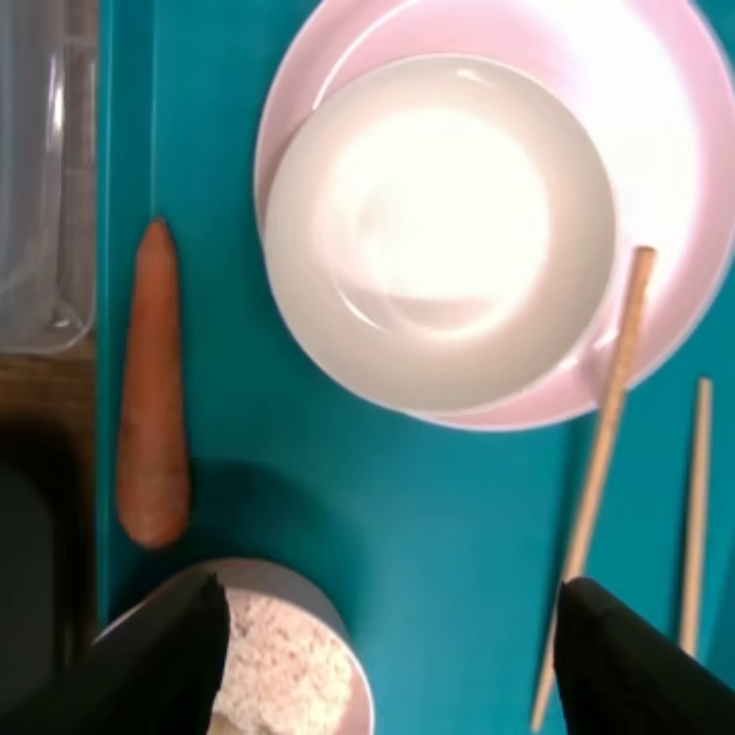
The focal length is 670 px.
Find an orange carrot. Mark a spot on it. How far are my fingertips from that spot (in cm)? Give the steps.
Where the fingertips would meet: pixel (387, 604), depth ≈ 9.5 cm
Orange carrot: pixel (154, 488), depth ≈ 26.0 cm
Forward = object depth - fingertip depth = 26.0 - 9.5 = 16.5 cm
Right of the fingertips ≈ -9.3 cm
Down from the fingertips ≈ 1.3 cm
Total distance = sqrt(forward^2 + right^2 + down^2) = sqrt(16.5^2 + (-9.3)^2 + 1.3^2) = 19.0 cm
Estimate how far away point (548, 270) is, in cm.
27.2
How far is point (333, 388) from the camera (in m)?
0.282
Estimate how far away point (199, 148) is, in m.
0.257
